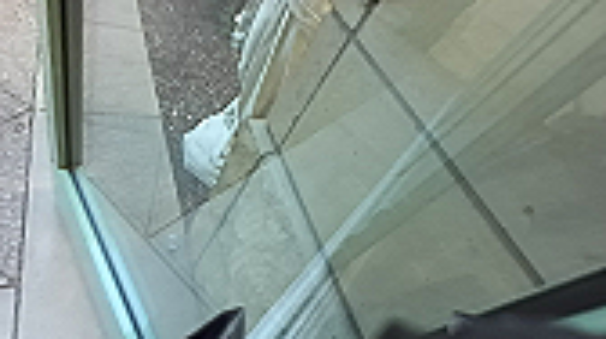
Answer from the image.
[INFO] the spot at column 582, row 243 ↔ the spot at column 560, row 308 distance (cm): 5
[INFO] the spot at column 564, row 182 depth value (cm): 22
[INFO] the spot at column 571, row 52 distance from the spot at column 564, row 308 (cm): 16
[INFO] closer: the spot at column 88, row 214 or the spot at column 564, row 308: spot at column 564, row 308
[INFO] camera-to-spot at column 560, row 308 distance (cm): 21
